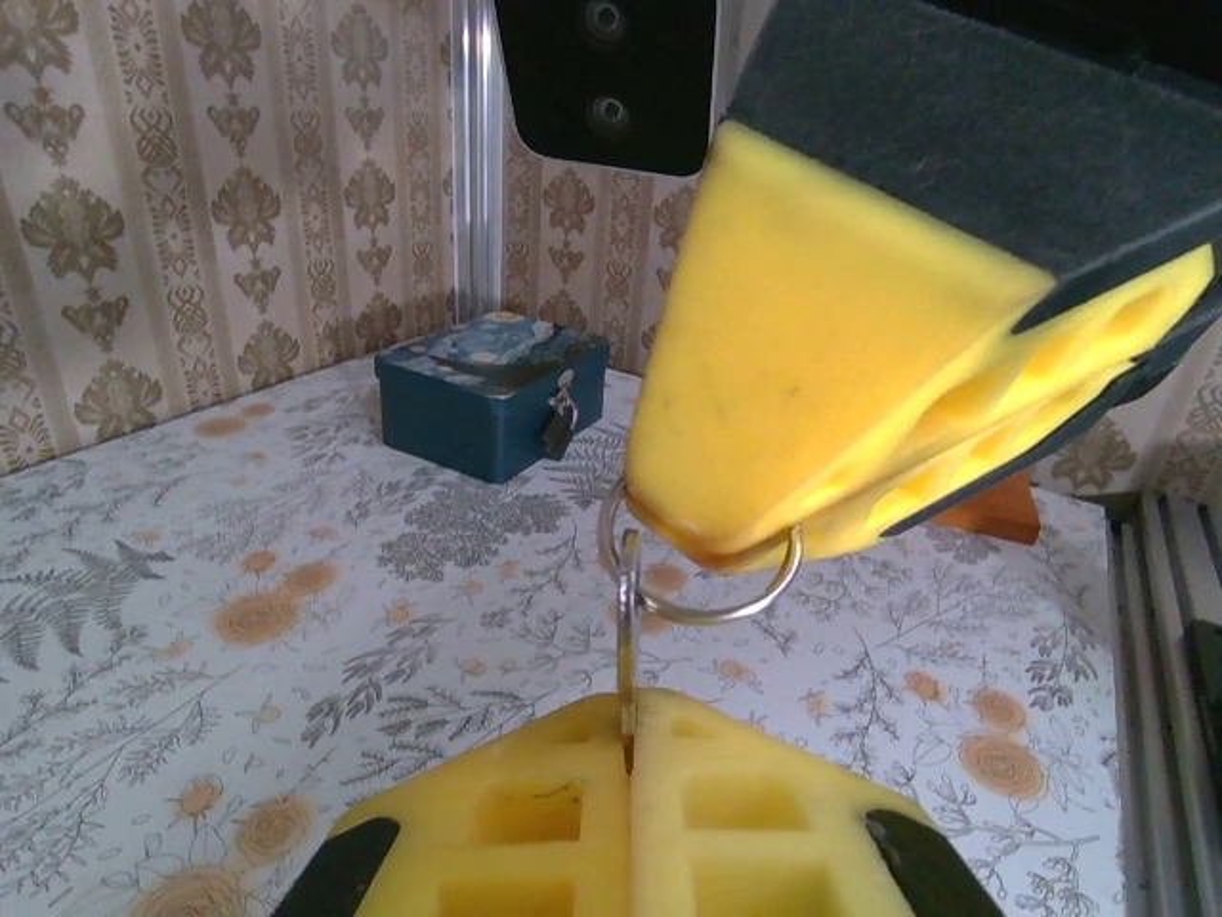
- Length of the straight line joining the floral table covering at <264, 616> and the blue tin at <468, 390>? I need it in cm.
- 20.9 cm
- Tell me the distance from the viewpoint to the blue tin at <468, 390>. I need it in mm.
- 545 mm
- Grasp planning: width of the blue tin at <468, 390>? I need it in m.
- 0.195 m
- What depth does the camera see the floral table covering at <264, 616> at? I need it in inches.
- 16.5 in
